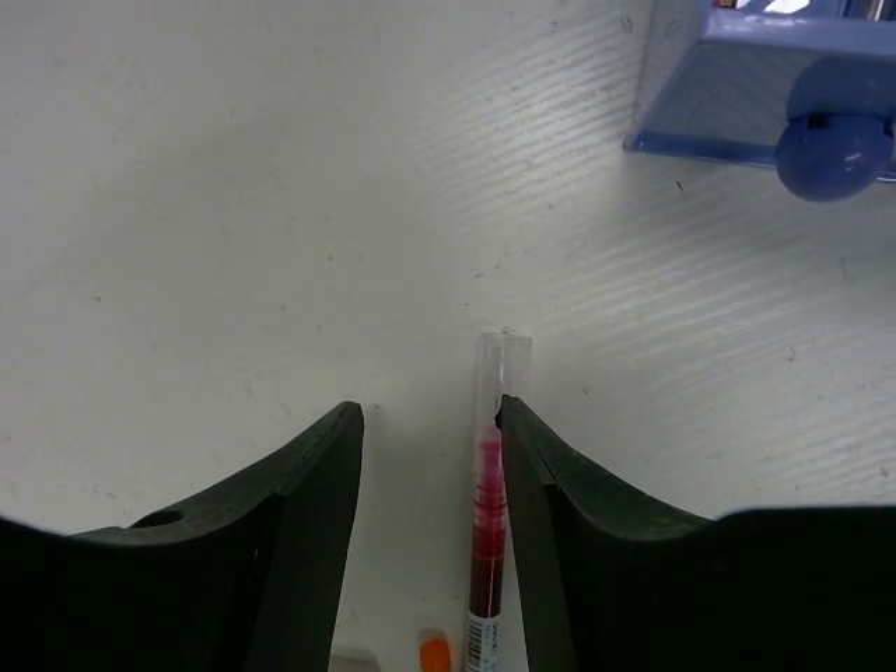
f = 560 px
Q: If you crop this photo a little at a time from the bottom edge, which of the round blue knob at 832,157 or the red pen at 506,356 gets cut off first? Answer in JSON.
A: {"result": "the red pen"}
Q: If I poke the round blue knob at 832,157 on its right side, will it slide toward the centre of the photo? Answer in JSON.
A: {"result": "yes"}
Q: If the wrist camera were rolled a half turn about its viewing axis before the shot, which side of the red pen at 506,356 would the round blue knob at 832,157 appear on, left or right? Answer in JSON.
A: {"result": "left"}
